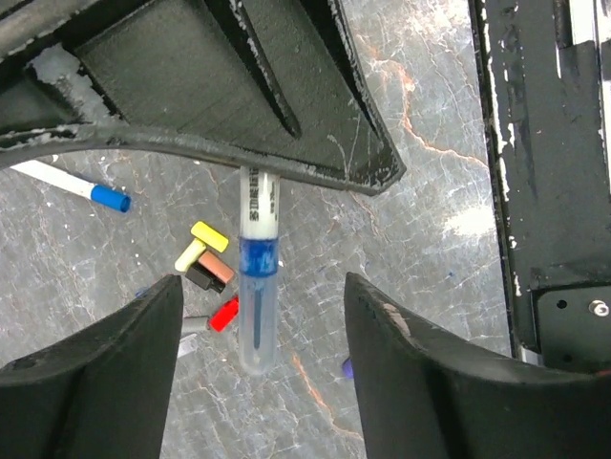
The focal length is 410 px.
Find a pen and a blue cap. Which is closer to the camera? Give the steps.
Pen: pixel (260, 182), depth ≈ 11.4 cm
Blue cap: pixel (105, 196), depth ≈ 35.2 cm
Compare the depths: 11.4 < 35.2
Closer to the camera: pen
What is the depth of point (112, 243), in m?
0.374
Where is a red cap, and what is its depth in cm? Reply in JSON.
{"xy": [218, 320], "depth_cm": 34.9}
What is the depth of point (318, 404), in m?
0.352
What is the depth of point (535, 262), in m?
0.284
